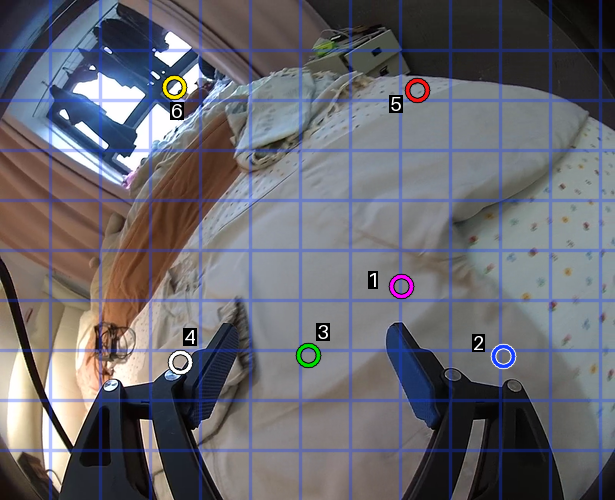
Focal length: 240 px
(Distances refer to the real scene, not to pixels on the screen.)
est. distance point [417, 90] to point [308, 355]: 43.7 centimeters.
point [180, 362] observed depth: 34.6 centimeters.
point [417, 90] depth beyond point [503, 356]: 19.3 centimeters.
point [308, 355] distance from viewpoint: 20.4 centimeters.
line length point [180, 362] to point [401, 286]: 37.9 centimeters.
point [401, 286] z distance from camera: 17.7 centimeters.
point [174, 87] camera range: 143.6 centimeters.
